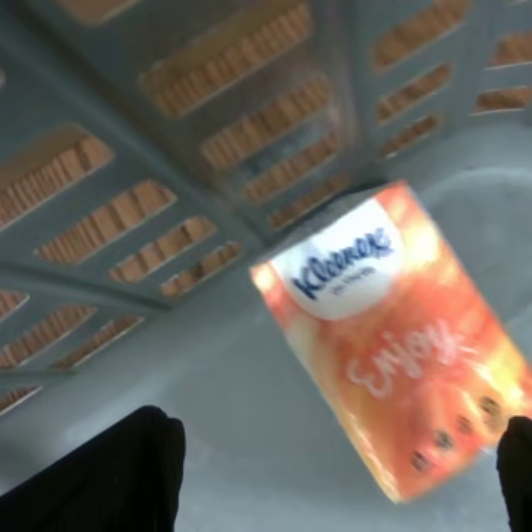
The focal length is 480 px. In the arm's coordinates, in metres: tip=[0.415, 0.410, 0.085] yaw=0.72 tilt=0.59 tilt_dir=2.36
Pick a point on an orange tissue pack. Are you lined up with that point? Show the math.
Orange tissue pack: pixel (404, 348)
Spot straight below the gripper: (340, 412)
Gap right in the image ≈ 0.017 m
Gap up in the image ≈ 0.016 m
Image right, in the arm's axes = (cos(yaw), sin(yaw)) = (cos(0.72), sin(0.72)) = (0.752, 0.659)
Image up, in the arm's axes = (-sin(yaw), cos(yaw)) = (-0.659, 0.752)
Move = gap right · image right + gap up · image up = 0.017 · (0.752, 0.659) + 0.016 · (-0.659, 0.752) = (0.002, 0.023) m
New position = tip + move = (0.415, 0.410) + (0.002, 0.023) = (0.417, 0.433) m
Distance to move = √(0.002² + 0.023²) = 0.023 m
Lined up (within 0.02 m)? 0.023 ≥ 0.02, so no
